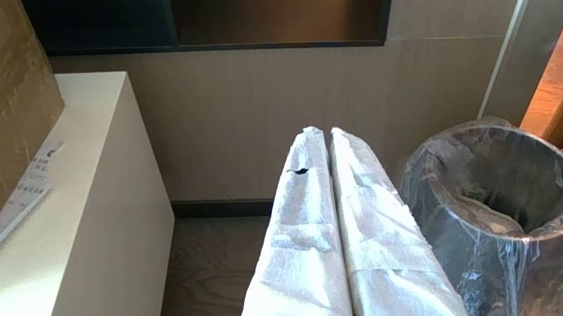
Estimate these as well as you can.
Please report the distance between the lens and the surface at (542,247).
0.550 m
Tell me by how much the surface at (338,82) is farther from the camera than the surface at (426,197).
0.100 m
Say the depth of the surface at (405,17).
0.646 m
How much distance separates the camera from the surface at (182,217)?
0.954 m
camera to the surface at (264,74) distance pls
0.705 m
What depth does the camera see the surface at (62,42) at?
0.663 m
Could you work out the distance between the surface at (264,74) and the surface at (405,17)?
0.208 m
